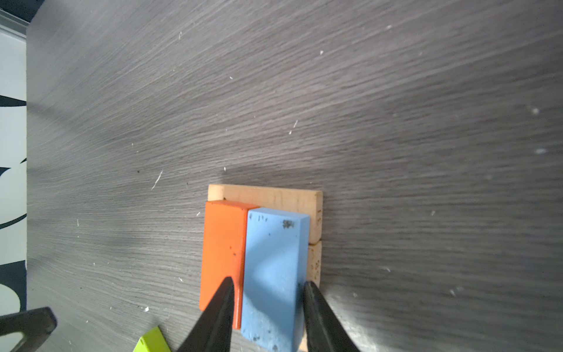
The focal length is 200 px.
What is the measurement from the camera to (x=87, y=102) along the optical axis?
0.854ft

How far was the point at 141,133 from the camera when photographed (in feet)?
0.647

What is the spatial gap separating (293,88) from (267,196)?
64mm

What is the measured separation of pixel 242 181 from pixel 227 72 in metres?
0.077

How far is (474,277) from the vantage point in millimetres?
82

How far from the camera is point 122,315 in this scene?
21.0cm

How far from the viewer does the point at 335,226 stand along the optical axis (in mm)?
109

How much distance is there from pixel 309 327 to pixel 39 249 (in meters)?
0.505

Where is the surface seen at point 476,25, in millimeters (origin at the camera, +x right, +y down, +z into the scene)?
(87, -60, 83)

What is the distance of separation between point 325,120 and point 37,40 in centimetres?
60.5

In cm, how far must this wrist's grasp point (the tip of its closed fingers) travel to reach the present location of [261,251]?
1.7

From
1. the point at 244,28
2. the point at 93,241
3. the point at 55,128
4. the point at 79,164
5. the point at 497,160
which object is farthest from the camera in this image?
the point at 55,128

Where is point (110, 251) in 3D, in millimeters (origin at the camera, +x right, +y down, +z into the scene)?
(-181, 80, 223)

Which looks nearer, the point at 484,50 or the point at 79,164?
the point at 484,50

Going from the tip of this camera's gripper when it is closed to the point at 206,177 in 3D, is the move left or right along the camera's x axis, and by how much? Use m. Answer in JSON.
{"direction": "left", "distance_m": 0.049}

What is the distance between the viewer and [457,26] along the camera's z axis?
0.086 m

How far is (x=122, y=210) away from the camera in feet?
0.697

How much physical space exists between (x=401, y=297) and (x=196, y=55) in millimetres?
205

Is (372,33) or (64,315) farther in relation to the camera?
(64,315)

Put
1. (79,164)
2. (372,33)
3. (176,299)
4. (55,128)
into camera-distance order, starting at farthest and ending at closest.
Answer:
(55,128)
(79,164)
(176,299)
(372,33)

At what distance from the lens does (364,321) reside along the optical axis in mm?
101

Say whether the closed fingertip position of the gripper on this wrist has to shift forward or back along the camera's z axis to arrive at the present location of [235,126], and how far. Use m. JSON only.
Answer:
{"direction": "forward", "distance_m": 0.047}

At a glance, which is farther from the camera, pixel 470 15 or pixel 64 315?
pixel 64 315

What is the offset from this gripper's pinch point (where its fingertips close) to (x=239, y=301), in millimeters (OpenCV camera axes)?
(-15, 10, 8)

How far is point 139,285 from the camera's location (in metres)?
0.196

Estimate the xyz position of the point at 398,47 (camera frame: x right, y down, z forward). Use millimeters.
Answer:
(63, -59, 96)

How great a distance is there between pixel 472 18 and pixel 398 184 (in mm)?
72
